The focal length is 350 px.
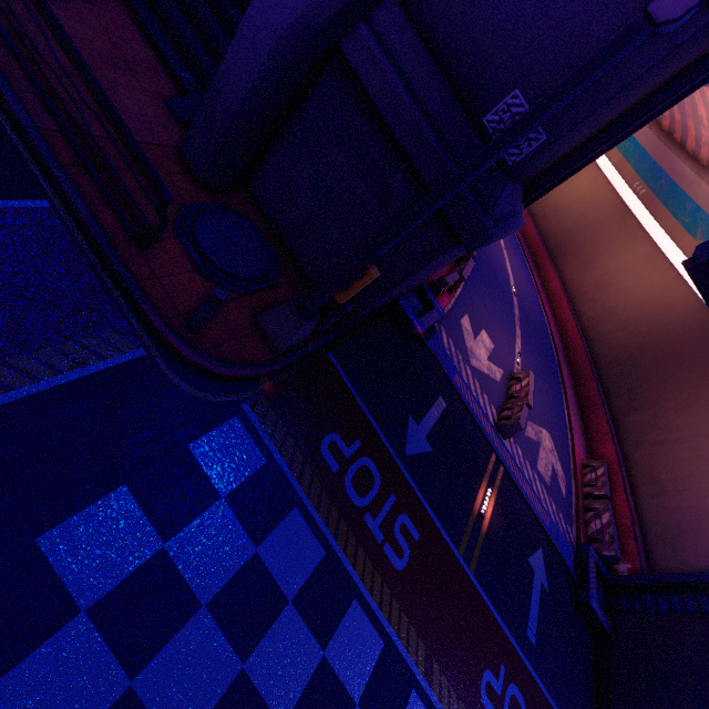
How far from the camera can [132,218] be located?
231 inches

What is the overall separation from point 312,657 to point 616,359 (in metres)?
25.0

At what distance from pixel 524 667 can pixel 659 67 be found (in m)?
11.6

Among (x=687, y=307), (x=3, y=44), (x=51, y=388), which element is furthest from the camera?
(x=687, y=307)

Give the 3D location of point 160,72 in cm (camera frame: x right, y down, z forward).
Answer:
(-434, -630, 792)

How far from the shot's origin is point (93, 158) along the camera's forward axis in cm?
586

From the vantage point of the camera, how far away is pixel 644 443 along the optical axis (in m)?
17.6

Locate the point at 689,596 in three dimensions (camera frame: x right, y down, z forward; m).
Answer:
(10.38, 7.50, 10.98)

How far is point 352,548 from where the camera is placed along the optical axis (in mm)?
6324

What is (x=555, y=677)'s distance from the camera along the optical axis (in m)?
8.77

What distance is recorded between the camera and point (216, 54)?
345 inches

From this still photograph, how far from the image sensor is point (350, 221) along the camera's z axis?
7.21 meters

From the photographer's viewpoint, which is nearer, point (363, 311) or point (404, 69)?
point (404, 69)

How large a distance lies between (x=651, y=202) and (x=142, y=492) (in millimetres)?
36024

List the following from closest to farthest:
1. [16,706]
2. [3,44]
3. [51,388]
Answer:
[16,706] → [51,388] → [3,44]

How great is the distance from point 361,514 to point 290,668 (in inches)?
98.8

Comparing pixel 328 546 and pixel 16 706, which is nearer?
pixel 16 706

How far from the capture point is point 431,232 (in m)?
6.47

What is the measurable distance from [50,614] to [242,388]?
3.47 meters

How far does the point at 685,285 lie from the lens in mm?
22422

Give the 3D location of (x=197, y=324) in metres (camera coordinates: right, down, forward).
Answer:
(-2.46, -0.48, 5.57)

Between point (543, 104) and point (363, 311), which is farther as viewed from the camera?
point (363, 311)

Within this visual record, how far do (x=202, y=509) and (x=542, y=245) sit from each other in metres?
35.8
